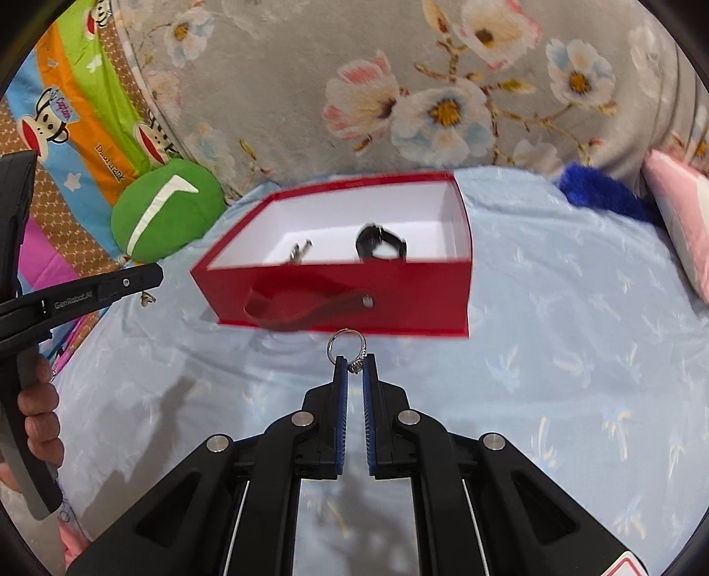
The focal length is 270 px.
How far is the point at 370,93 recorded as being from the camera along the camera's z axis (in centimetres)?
44.1

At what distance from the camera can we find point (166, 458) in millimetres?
204

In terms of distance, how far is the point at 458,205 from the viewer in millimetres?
325

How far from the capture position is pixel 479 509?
0.053 meters

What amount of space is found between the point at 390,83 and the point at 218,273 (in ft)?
1.543

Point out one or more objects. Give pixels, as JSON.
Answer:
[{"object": "silver ring", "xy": [348, 348]}]

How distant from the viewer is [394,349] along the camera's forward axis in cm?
27.2

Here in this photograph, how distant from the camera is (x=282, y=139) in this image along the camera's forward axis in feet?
1.835

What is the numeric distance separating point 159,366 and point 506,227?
58.2 centimetres

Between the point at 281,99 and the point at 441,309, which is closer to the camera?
the point at 441,309

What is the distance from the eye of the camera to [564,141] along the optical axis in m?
0.382

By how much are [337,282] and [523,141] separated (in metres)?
0.522

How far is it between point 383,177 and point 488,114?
0.934ft

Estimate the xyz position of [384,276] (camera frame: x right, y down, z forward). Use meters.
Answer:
(0.024, -0.018, 0.237)

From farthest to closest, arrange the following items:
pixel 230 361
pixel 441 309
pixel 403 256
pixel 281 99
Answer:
pixel 281 99 → pixel 403 256 → pixel 230 361 → pixel 441 309

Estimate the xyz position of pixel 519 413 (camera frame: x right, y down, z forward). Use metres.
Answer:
(0.138, 0.098, 0.188)

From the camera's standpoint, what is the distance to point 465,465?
64 millimetres

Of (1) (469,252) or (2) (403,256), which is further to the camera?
(2) (403,256)
